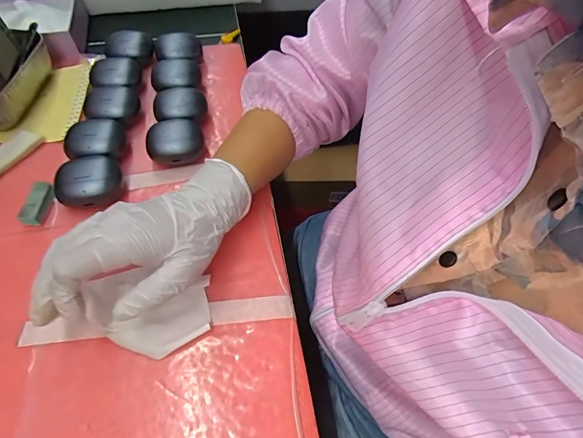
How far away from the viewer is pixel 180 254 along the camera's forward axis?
0.870ft

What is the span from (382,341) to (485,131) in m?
0.14

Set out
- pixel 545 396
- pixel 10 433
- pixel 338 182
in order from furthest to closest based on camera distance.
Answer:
pixel 338 182
pixel 10 433
pixel 545 396

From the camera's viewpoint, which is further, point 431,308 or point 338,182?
point 338,182

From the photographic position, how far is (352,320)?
0.25m

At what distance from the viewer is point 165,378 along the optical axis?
11.08 inches

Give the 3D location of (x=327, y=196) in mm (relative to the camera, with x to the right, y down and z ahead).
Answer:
(66, -42, 687)

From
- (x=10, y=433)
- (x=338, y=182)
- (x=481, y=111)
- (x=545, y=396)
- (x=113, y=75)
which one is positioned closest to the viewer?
(x=545, y=396)

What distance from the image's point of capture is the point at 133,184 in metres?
0.38

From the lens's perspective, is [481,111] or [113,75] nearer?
[481,111]

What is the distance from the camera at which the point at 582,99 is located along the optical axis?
0.455 feet

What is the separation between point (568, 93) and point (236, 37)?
0.48 meters

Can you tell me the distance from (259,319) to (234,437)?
0.08 m

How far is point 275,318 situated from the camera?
1.010 ft

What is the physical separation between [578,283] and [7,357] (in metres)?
0.38

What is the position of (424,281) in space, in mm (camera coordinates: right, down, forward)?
(80, 38, 223)

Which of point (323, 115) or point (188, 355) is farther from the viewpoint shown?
point (323, 115)

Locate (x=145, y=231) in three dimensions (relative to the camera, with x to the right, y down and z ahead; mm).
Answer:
(-101, 8, 261)

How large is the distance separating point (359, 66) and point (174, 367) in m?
0.28

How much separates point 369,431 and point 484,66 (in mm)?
361

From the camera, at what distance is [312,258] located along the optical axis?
48.4cm

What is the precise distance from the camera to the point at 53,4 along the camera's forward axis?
0.51 meters

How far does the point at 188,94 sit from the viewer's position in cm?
41.2
